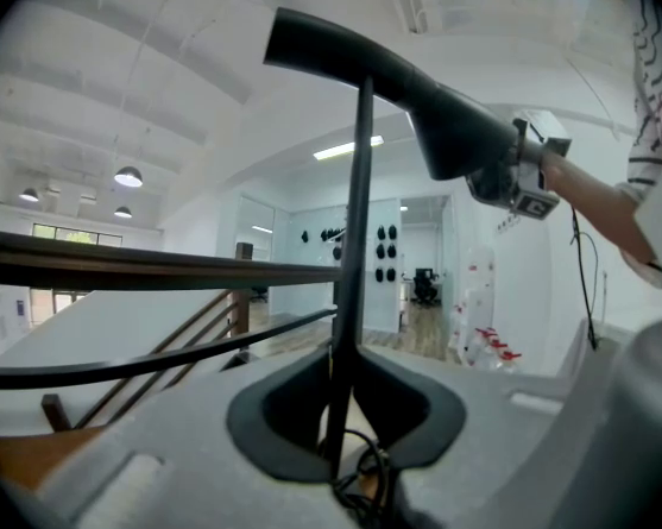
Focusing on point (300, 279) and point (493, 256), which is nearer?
point (300, 279)

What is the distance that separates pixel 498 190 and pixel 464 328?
2250 millimetres

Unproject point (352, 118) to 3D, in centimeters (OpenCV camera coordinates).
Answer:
(17.4, -123.2, 124.5)

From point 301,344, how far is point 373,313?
4.372 ft

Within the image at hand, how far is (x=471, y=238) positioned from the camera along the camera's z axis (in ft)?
7.690

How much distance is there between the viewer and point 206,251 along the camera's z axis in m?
2.711

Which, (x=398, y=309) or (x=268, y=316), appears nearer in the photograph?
(x=398, y=309)

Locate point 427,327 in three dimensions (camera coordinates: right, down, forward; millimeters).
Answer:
(1872, 1248, 3165)

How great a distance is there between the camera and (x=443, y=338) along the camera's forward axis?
2575 millimetres

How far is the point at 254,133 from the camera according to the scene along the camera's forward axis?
6.273 feet

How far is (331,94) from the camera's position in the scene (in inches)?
53.98

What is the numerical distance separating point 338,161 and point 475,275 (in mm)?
3165

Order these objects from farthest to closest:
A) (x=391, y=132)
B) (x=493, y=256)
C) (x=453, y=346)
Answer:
1. (x=453, y=346)
2. (x=493, y=256)
3. (x=391, y=132)

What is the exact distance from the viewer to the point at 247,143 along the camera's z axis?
6.458ft

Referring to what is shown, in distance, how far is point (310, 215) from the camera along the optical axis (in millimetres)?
3718

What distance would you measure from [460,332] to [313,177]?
12.755 ft

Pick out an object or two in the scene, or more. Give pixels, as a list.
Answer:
- pole [357, 254]

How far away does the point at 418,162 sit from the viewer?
2.722m
